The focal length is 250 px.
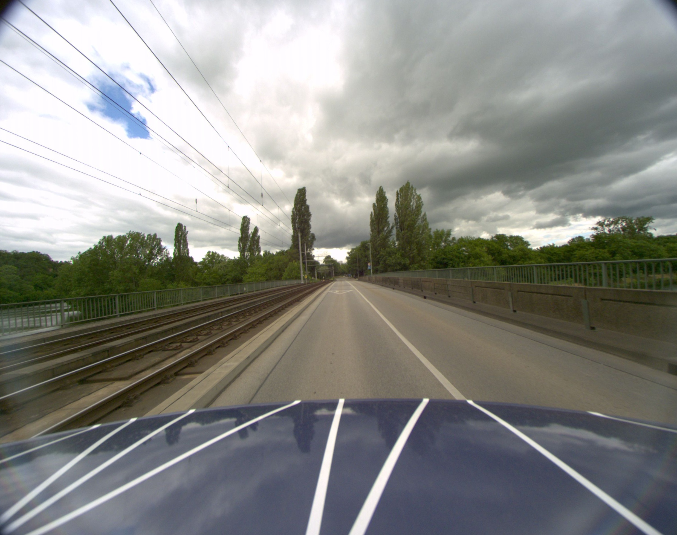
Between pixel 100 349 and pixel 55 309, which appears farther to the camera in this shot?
pixel 55 309

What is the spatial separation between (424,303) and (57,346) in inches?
512

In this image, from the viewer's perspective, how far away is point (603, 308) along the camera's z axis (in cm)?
437

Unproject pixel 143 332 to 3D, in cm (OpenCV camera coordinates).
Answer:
(-700, 233, 903)

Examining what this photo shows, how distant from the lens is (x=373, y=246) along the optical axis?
74.4m

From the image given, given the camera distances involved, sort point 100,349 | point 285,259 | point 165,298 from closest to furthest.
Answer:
point 100,349 → point 165,298 → point 285,259

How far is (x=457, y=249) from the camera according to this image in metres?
78.9

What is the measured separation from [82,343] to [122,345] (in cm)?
168

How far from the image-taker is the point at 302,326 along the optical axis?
802 centimetres

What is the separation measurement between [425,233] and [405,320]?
63868mm

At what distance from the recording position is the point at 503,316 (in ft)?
23.5

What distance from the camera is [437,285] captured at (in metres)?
12.1

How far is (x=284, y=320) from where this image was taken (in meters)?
8.35

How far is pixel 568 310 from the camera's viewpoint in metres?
5.06

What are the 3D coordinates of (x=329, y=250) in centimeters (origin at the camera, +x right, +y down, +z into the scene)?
(-212, -389, 5872)

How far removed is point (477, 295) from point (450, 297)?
231 cm

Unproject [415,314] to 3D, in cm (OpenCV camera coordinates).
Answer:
(294, 178, 937)

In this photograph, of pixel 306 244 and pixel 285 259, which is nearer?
pixel 285 259

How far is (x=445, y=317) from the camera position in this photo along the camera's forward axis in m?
8.49

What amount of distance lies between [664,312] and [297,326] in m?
7.65

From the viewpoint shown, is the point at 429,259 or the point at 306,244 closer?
the point at 429,259

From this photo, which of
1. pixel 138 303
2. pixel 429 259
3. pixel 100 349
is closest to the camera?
pixel 100 349

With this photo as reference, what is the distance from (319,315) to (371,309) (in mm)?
2478
